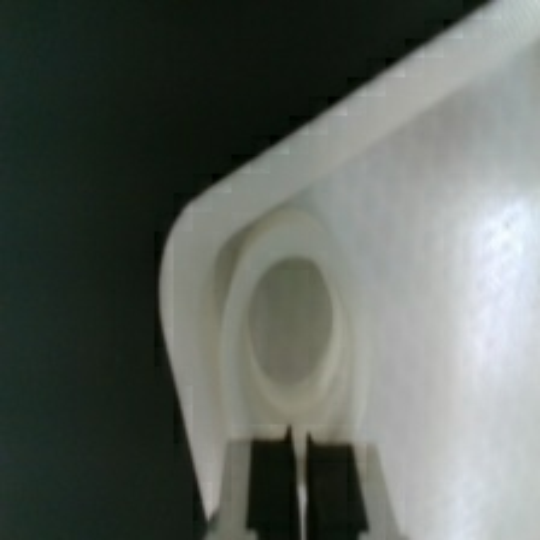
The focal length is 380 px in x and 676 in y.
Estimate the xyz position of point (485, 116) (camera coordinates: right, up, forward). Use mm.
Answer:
(65, 26, 117)

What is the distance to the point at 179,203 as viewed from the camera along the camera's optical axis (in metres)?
0.118

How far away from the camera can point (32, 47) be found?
0.113 m

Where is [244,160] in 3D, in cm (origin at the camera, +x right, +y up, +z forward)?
(-0.9, 1.8, 11.7)

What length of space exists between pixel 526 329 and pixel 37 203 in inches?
6.15

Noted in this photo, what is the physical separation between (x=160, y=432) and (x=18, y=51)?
0.256 ft

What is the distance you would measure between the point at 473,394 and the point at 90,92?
132 millimetres

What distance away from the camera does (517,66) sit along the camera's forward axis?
115 mm

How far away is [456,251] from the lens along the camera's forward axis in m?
0.121

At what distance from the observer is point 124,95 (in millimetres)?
115

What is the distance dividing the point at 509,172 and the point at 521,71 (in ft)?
0.057

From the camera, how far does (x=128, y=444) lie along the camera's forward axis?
4.95 inches

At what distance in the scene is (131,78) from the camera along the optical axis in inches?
4.51

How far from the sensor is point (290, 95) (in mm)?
115

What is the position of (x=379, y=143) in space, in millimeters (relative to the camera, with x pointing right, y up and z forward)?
(32, 21, 117)

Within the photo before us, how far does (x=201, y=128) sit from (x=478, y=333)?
0.314 ft

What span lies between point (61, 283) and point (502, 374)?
0.143 m

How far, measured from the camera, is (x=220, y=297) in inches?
3.39
